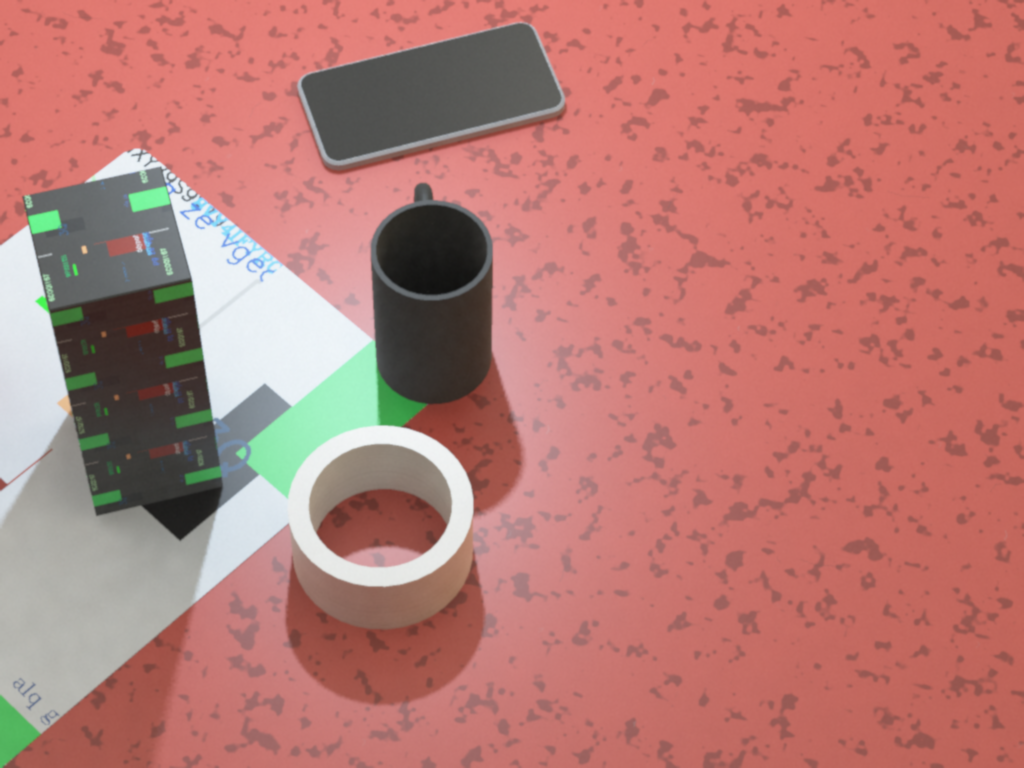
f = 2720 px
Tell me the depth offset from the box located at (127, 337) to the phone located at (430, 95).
about 0.28 metres
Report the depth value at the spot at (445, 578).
about 1.43 metres
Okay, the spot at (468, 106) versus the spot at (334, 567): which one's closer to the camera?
the spot at (334, 567)
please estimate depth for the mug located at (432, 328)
about 1.46 metres
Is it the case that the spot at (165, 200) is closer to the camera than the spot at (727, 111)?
yes
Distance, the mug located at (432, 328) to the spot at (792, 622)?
about 0.25 metres
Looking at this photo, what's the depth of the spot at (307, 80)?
about 1.64 metres
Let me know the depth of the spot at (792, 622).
about 1.46 metres
